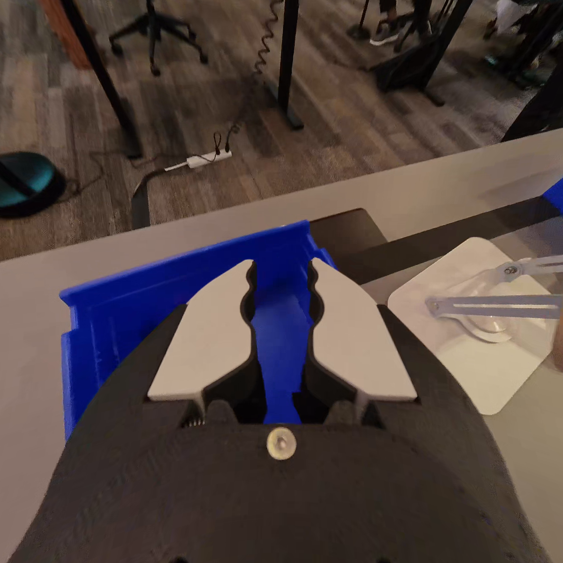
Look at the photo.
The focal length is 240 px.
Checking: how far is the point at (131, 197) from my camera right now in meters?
I'd estimate 1.24 m.

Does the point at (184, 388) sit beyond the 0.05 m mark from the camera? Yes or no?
Yes

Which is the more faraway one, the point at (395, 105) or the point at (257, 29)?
The more distant is the point at (257, 29).

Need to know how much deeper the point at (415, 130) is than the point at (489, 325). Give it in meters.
by 1.44 m

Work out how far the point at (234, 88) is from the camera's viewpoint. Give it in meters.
Estimated at 1.77 m.

